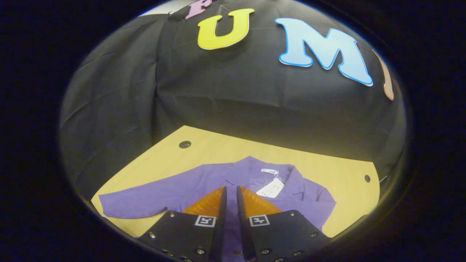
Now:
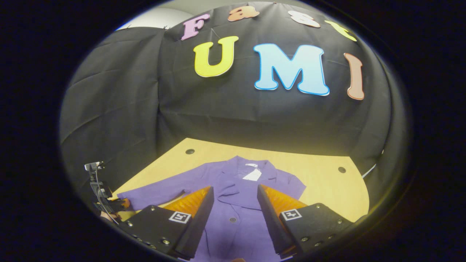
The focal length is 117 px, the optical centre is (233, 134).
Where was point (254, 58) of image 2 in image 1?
[276, 30]
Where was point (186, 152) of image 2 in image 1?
[180, 145]
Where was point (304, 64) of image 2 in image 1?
[341, 46]
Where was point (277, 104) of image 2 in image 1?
[310, 86]
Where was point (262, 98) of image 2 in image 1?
[290, 77]
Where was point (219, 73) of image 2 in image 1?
[229, 43]
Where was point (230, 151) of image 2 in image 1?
[239, 148]
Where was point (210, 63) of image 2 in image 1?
[217, 34]
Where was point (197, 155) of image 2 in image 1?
[194, 150]
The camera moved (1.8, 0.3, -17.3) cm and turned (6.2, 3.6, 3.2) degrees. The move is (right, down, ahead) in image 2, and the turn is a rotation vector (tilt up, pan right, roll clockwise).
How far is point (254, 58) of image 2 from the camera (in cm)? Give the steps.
In image 1: (276, 30)
Lens distortion: too large to triangulate
Depth by eye: about 45.6 cm
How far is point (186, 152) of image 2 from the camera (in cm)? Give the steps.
In image 1: (180, 145)
Lens distortion: too large to triangulate
Depth by eye: about 60.6 cm
